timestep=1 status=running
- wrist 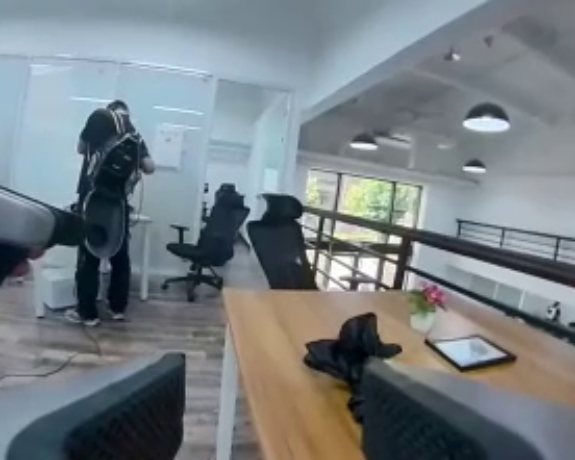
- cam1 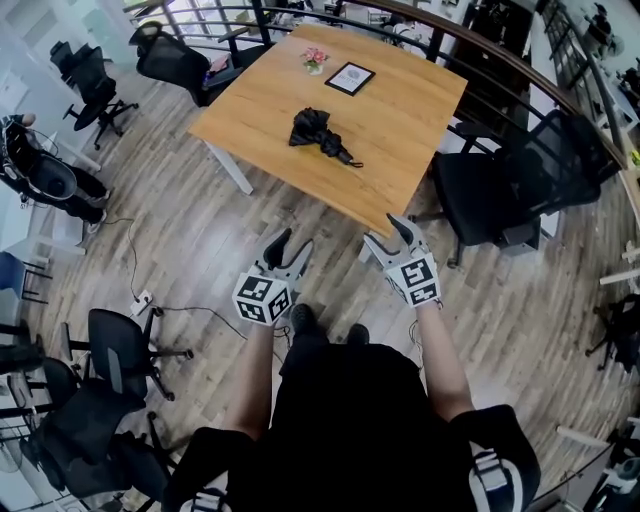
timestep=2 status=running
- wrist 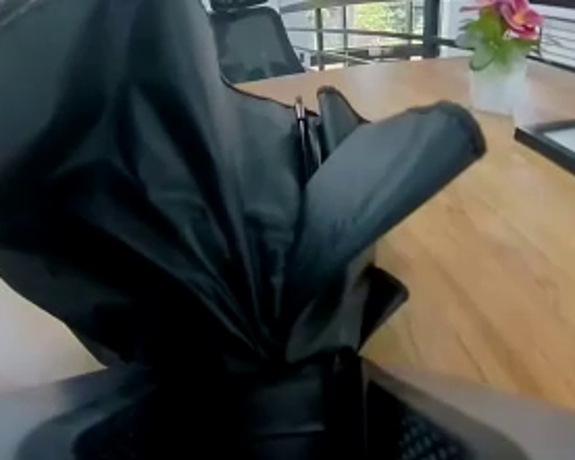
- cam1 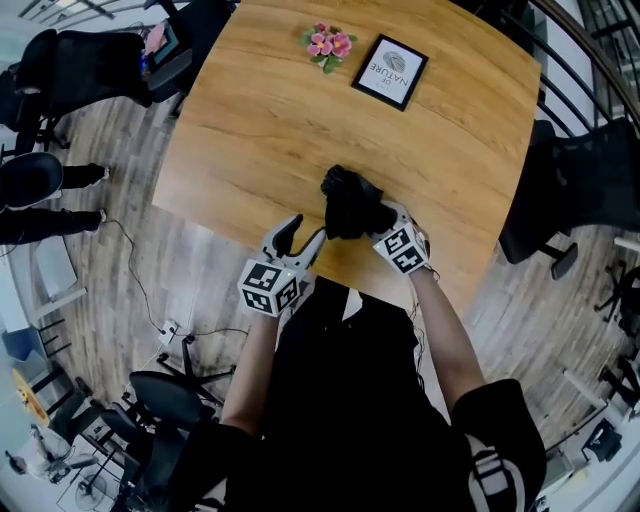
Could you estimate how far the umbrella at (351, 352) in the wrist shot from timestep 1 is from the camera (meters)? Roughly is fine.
Depth: 0.6 m.
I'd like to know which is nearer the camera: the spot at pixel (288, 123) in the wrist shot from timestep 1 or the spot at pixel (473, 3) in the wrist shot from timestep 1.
The spot at pixel (473, 3) in the wrist shot from timestep 1.
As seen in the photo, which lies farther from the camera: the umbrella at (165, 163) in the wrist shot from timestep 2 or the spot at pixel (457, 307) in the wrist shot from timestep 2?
The spot at pixel (457, 307) in the wrist shot from timestep 2.
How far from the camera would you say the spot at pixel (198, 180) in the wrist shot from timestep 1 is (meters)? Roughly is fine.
Somewhere near 3.4 m.
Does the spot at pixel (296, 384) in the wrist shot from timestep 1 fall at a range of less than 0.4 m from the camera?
No.
